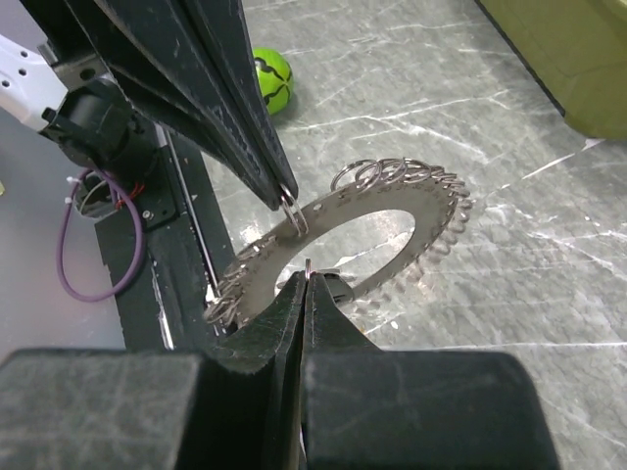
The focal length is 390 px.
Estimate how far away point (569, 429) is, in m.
0.34
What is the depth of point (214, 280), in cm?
45.6
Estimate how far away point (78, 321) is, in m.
0.47
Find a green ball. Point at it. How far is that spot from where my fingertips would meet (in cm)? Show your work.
Where the fingertips would meet: at (306, 281), depth ≈ 14.9 cm
Green ball: at (275, 75), depth ≈ 45.6 cm
Ahead = object depth − fingertip depth = 45.6 − 14.9 = 30.7 cm
Right of the fingertips ≈ -4.8 cm
Down from the fingertips ≈ -20.5 cm
Distance = √(ahead² + right² + down²) = √(30.7² + (-4.8)² + (-20.5)²) = 37.2 cm
